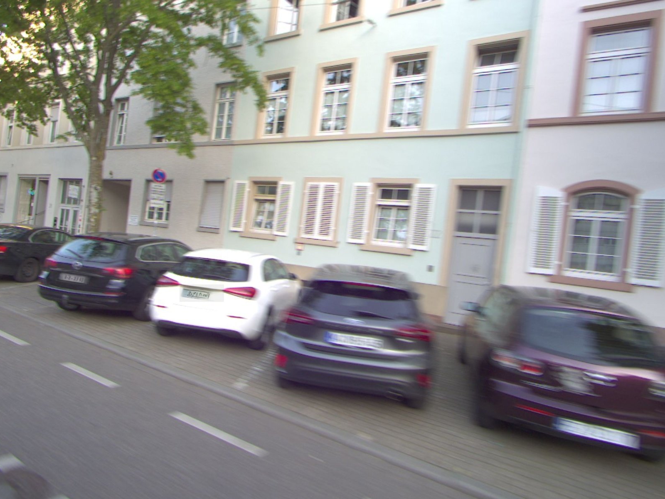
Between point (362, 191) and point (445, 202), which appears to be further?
point (362, 191)

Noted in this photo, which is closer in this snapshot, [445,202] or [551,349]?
[551,349]

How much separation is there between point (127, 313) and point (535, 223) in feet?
28.5

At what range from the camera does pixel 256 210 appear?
13355 millimetres

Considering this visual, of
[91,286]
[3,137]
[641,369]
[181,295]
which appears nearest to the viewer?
[641,369]

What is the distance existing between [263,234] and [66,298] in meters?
7.07

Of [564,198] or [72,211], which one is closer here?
[564,198]

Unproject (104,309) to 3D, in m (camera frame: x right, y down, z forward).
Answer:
(-3.71, 0.93, 6.50)

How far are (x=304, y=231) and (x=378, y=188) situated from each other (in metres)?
2.50

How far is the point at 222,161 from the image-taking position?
1390cm

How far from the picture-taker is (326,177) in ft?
38.9

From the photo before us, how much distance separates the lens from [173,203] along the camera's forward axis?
14933 mm

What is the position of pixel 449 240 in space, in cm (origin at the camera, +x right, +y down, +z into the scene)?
(281, -19, 1007)

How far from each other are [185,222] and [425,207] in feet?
28.6

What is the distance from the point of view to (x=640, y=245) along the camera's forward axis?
326 inches

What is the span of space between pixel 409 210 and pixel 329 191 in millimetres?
2352

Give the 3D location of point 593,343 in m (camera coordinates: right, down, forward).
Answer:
(2.50, 0.87, 4.02)

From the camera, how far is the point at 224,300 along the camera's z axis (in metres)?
5.85

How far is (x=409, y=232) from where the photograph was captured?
1057cm

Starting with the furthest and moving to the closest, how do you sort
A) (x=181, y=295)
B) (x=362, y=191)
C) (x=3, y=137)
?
(x=3, y=137) > (x=362, y=191) > (x=181, y=295)

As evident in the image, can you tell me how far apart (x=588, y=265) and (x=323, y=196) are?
6640 mm

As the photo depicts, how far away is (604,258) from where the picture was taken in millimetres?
9177

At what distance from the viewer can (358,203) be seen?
11.2m
